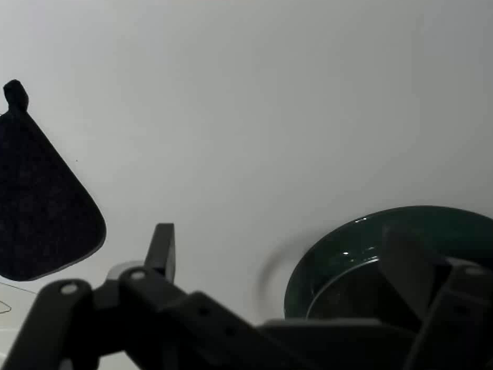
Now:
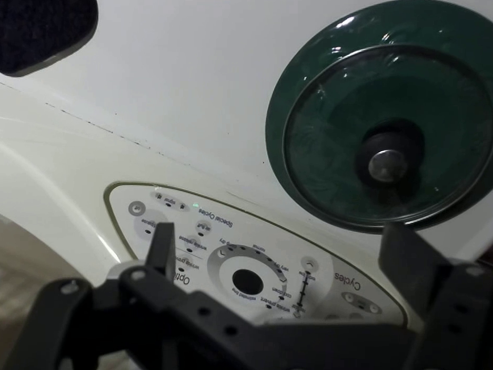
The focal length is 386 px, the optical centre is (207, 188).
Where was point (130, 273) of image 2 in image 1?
on the gripper
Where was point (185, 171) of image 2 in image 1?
hidden
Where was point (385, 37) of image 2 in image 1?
hidden
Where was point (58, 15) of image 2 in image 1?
[66, 234]
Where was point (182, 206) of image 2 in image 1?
out of view
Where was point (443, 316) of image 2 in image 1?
on the gripper
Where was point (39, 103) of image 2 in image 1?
hidden
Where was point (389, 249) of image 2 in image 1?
on the gripper
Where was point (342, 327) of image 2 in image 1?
on the gripper
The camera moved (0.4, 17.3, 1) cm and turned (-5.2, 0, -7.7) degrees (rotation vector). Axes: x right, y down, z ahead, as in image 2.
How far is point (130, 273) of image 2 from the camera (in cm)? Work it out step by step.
In image 1: it moves with the camera, so can't triangulate
Depth by eye: about 11.4 cm
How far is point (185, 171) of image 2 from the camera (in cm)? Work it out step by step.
In image 1: hidden, so can't triangulate
Depth by eye: about 45.9 cm
